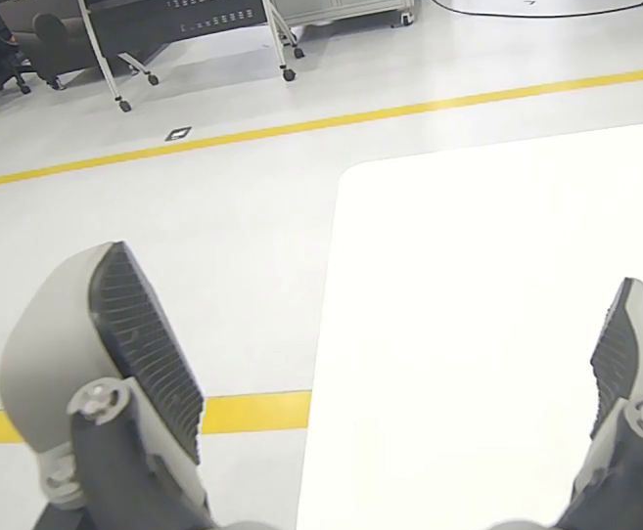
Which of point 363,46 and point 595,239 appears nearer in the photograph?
point 595,239

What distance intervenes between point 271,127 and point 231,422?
1654mm

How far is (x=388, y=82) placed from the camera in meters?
2.50

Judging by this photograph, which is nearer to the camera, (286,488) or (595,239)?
(595,239)

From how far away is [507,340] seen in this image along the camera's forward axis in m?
0.32

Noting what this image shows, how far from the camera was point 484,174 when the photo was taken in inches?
17.98

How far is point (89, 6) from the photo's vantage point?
3044 mm

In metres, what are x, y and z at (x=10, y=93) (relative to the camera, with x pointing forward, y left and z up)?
(4.460, 2.746, 1.519)

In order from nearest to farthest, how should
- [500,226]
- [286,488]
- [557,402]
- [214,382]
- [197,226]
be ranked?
[557,402] < [500,226] < [286,488] < [214,382] < [197,226]

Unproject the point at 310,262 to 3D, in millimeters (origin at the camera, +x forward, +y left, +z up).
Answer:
(1652, 34, 9)

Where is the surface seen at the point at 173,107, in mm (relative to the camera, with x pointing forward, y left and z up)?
(3060, 913, 985)

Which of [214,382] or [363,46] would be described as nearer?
[214,382]

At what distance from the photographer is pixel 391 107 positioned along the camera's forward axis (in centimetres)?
229.4

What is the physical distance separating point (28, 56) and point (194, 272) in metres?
3.31

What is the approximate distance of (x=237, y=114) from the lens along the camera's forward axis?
8.939ft

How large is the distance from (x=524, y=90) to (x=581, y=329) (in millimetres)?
2104

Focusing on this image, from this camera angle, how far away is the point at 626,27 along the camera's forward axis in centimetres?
224.7

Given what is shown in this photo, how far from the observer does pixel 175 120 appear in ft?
9.49

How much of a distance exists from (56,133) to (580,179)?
11.798 ft

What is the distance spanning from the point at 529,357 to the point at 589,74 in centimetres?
224.3

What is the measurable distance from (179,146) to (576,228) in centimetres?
251.6

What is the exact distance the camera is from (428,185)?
0.47 meters

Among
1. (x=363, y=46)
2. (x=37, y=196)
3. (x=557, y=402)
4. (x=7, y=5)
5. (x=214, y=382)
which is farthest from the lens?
(x=7, y=5)
